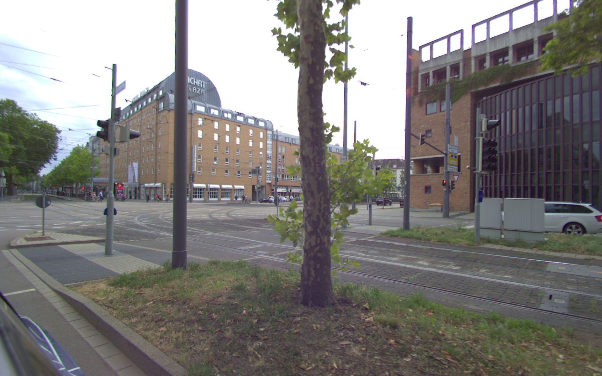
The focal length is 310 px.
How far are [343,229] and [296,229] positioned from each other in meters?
2.18

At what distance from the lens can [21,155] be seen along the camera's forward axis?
2537 inches

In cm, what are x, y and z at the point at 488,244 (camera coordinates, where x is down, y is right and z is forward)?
(187, 644, 1047)

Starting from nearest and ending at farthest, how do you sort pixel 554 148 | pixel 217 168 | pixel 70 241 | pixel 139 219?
pixel 70 241 < pixel 139 219 < pixel 554 148 < pixel 217 168

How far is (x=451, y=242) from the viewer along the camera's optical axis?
1056 cm

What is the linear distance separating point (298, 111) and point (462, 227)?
40.4 feet

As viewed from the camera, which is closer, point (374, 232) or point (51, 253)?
point (51, 253)

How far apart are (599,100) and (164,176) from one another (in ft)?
223

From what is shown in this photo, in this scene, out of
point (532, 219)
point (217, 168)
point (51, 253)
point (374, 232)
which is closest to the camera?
point (51, 253)

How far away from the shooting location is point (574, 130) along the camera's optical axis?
80.9ft

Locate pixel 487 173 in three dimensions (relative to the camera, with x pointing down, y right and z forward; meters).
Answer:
(-0.46, 6.57, 10.76)

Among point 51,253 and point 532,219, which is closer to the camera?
point 51,253

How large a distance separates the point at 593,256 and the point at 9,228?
821 inches

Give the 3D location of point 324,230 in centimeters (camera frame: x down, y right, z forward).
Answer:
(196, 129, 1452)

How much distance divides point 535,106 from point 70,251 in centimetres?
3375

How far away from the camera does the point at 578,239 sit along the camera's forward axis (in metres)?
10.7

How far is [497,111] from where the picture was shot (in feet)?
101

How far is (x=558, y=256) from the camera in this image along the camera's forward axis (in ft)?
27.8

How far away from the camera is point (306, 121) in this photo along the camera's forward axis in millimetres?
3275

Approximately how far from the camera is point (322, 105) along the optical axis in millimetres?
3280

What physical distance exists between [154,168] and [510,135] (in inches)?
2652

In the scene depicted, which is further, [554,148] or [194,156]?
[194,156]

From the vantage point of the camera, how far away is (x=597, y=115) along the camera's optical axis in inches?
953
